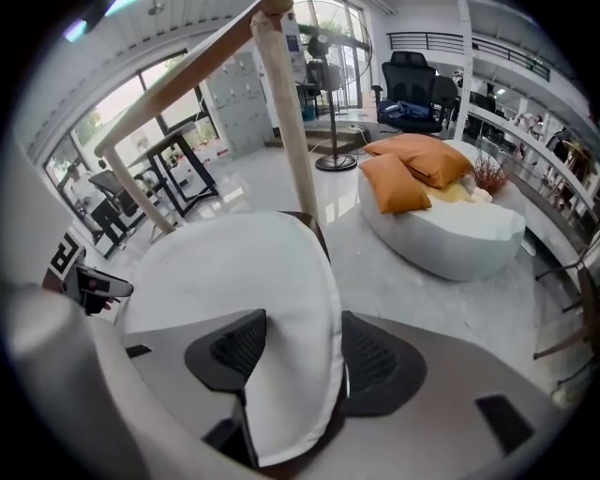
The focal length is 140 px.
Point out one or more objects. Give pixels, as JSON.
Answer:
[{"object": "cushion", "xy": [244, 272]}, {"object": "white round couch", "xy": [468, 233]}]

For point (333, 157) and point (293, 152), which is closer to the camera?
point (293, 152)

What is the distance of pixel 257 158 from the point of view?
6.886ft

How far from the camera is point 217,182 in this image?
5.844 ft

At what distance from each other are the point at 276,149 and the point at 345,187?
1901 mm

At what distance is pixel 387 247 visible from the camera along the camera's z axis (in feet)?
2.087

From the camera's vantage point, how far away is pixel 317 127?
2.000 m

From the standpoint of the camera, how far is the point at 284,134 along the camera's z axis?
137 mm

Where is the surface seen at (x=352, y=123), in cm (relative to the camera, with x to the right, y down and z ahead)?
(70.3, -169.7, 167.2)

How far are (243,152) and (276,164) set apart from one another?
4.583 feet

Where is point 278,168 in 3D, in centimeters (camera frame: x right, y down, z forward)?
(-29.8, -84.8, 157.6)

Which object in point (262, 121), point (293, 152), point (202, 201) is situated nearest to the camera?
point (293, 152)

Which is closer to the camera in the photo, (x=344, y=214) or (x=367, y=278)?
(x=367, y=278)

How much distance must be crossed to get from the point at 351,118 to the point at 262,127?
67.69 inches

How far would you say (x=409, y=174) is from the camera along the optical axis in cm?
47.2

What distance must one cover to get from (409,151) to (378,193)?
0.382 m

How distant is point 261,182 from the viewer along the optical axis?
1.397 meters

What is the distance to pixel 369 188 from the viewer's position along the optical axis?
0.626 metres
